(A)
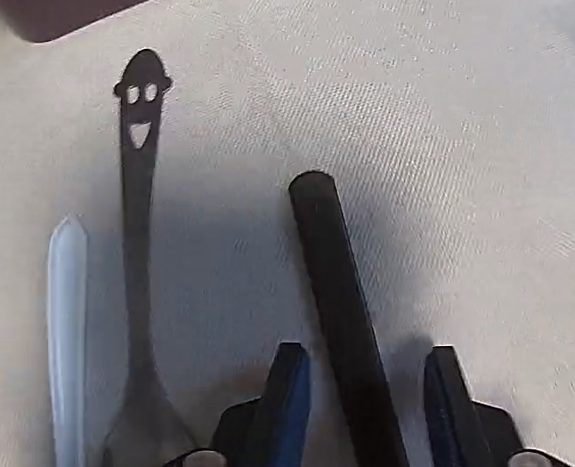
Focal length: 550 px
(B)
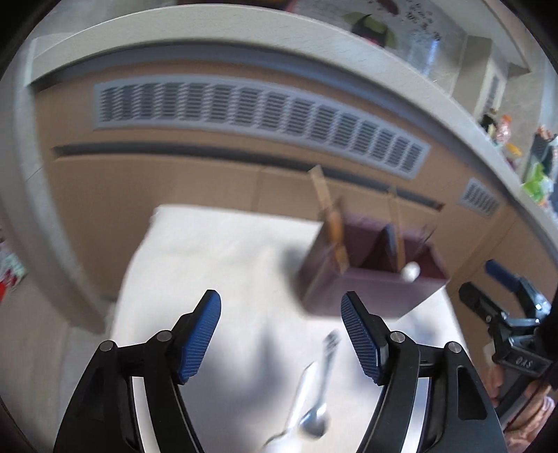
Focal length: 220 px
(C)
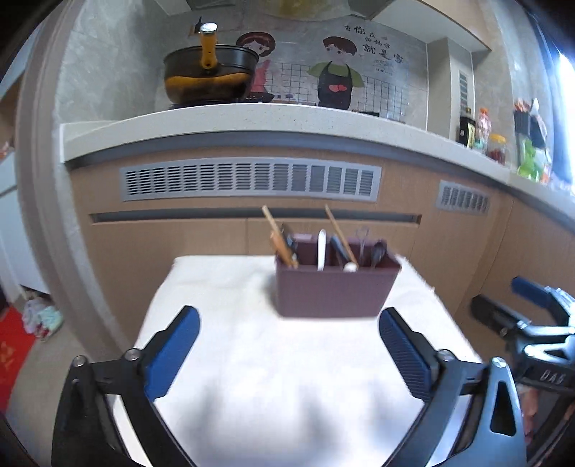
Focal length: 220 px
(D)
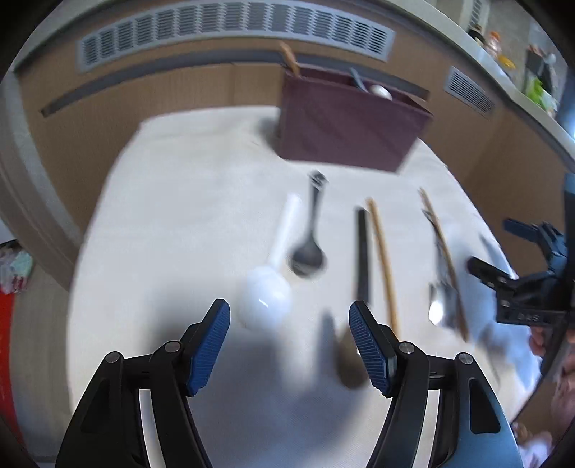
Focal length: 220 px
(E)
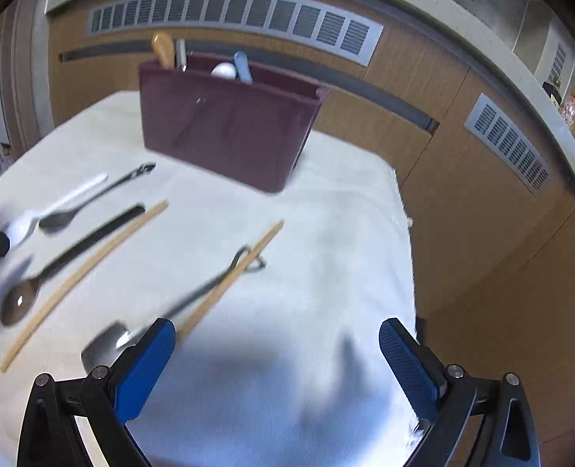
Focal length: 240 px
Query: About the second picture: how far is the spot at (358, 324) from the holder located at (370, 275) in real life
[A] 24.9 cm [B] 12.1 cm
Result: B
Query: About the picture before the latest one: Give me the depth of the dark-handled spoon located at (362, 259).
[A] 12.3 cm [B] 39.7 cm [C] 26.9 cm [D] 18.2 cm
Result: D
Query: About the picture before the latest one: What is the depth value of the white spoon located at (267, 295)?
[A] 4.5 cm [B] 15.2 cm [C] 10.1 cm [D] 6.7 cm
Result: B
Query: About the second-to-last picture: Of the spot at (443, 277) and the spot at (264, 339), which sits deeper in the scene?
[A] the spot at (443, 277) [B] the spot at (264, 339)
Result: A
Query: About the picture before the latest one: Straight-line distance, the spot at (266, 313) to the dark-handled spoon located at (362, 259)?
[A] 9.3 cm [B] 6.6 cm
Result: A
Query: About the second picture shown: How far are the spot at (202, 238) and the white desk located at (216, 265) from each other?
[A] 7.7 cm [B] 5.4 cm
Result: B
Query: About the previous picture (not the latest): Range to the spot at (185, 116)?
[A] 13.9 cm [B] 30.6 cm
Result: B
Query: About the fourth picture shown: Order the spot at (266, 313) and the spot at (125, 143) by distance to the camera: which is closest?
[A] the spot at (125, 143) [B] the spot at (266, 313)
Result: B
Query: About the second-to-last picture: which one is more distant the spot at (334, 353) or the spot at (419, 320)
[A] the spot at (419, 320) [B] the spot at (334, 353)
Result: A
